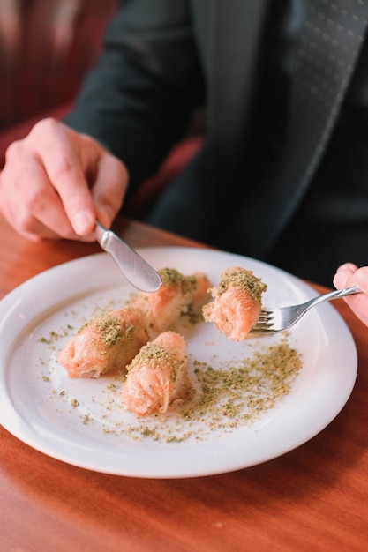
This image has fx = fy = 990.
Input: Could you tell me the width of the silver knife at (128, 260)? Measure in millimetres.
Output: 16 mm
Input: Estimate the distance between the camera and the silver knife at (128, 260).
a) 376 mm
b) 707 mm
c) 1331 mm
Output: b
